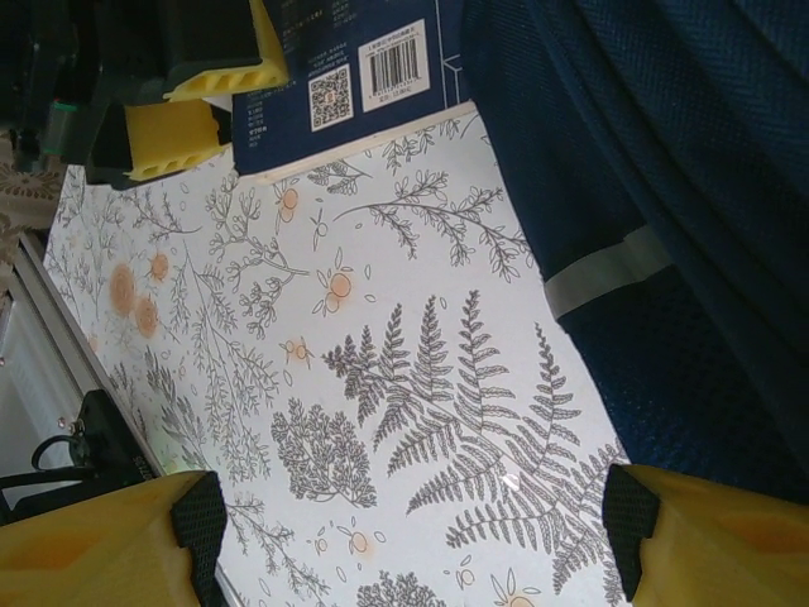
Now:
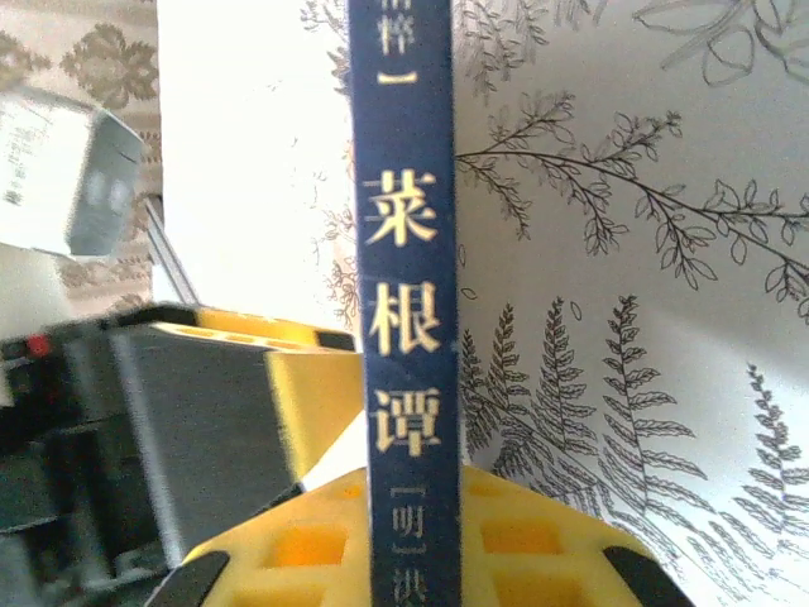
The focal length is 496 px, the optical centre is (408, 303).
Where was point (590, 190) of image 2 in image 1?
[455, 228]
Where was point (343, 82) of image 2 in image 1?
hidden
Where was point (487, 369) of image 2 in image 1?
[379, 352]
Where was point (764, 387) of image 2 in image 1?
[542, 334]
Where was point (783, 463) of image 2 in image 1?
[551, 377]
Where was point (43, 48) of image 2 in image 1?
out of view
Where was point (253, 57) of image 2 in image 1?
hidden
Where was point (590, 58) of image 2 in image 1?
[458, 155]
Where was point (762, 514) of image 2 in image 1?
[543, 411]
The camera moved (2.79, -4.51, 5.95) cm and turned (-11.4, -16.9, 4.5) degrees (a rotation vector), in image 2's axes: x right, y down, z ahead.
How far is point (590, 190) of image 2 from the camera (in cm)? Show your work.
Match in image 1: (455, 228)
Lens distortion: small
With the camera's turn undone = (455, 228) rotated by (11.4, 16.9, -4.5) degrees = (608, 101)
Disparity in y = 101 - 190 = -89 px
Pixels from centre = 101 - 303 = -202 px
Depth = (focal length * move down - pixels from centre * move ahead) / disparity = (496 * (-4.51) - (-202) * 5.95) / (-89) = (-2236.96 - (-1201.9)) / (-89) = -1035.06 / (-89) = 11.6 cm
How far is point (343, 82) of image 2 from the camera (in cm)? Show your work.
Match in image 1: hidden, so can't triangulate
Depth: about 18.9 cm
